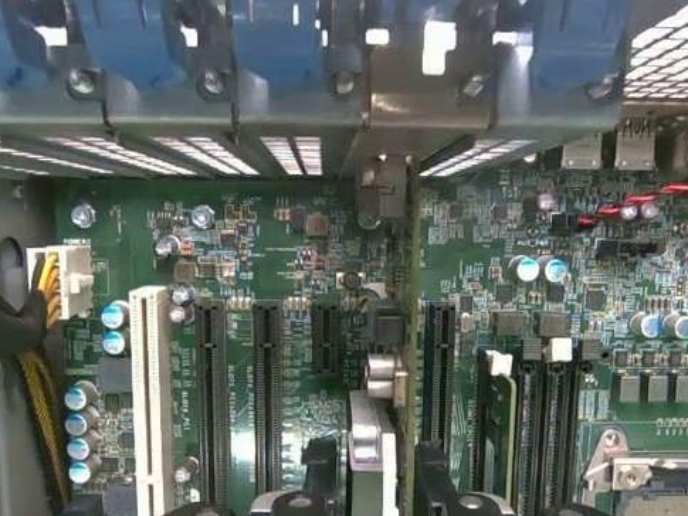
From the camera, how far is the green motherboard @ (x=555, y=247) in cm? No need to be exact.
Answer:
Close to 20 cm.
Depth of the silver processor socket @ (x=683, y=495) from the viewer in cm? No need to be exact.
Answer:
The silver processor socket @ (x=683, y=495) sits about 21 cm away.
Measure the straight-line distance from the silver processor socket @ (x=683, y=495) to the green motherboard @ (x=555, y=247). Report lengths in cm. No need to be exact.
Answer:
It's about 11 cm.
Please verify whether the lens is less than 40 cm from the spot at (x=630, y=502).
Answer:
Yes.
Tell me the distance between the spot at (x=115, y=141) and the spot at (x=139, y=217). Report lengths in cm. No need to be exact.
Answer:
My estimate is 9 cm.
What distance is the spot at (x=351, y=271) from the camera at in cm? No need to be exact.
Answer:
Roughly 20 cm.
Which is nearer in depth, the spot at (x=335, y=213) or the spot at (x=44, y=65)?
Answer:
It looks like the spot at (x=44, y=65) is nearer.
